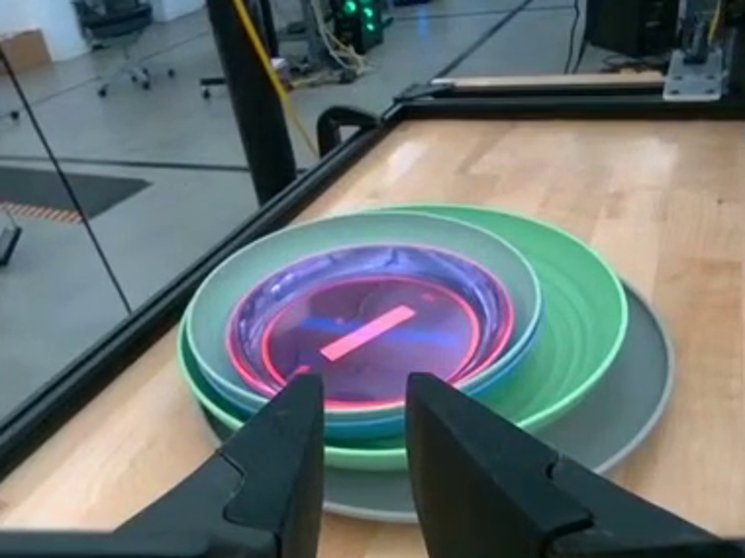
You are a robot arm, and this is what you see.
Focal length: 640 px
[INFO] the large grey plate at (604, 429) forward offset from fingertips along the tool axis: 0.150 m.
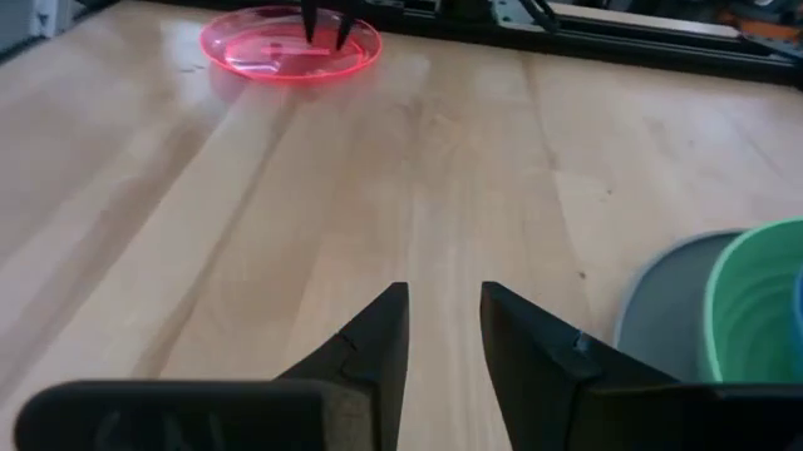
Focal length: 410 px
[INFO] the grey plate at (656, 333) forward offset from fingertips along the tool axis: 0.043 m.
